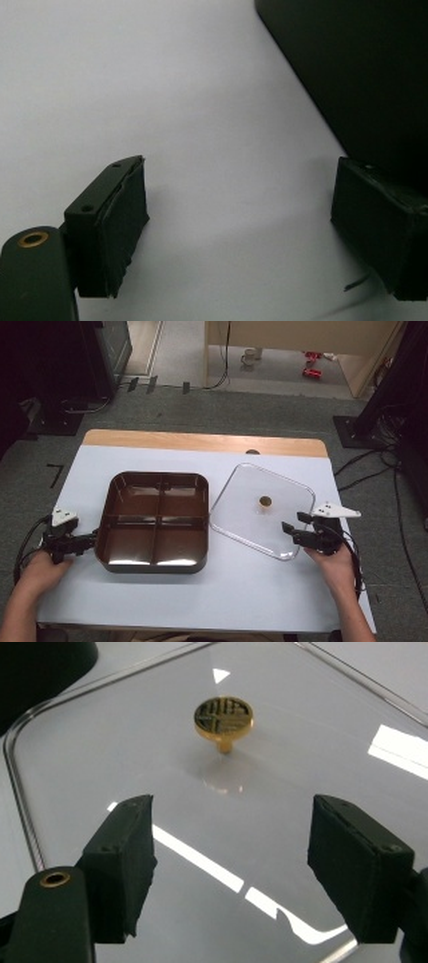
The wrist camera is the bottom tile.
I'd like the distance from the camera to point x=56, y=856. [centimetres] Maybe 17.6 cm.
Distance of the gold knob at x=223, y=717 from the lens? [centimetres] 17.9 cm.
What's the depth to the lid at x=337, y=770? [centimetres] It's 19.6 cm away.
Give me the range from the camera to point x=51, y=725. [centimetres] Roughly 23.9 cm.
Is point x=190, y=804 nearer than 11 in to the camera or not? Yes.
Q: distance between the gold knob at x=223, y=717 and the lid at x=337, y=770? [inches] The distance is about 3.0 in.
